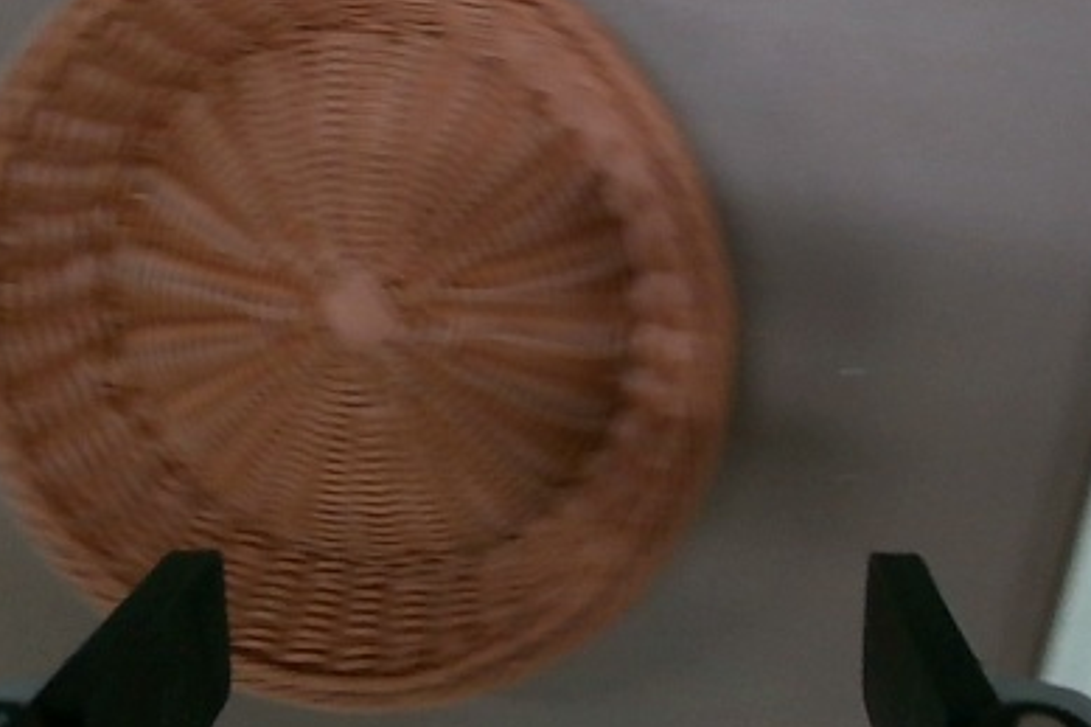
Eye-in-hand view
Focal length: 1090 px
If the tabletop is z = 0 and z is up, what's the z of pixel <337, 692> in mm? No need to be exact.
58

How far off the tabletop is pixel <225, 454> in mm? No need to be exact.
18

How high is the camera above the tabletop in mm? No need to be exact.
418

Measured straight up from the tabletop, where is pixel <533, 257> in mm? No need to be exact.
16

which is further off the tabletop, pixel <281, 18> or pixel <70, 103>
pixel <70, 103>

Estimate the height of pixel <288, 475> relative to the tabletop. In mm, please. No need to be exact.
18

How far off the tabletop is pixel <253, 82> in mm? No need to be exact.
17

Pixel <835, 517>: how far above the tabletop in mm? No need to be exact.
0

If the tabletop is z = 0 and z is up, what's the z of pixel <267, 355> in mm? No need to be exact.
16

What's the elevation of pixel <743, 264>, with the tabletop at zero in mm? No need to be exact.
0

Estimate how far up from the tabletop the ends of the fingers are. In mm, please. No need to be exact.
267

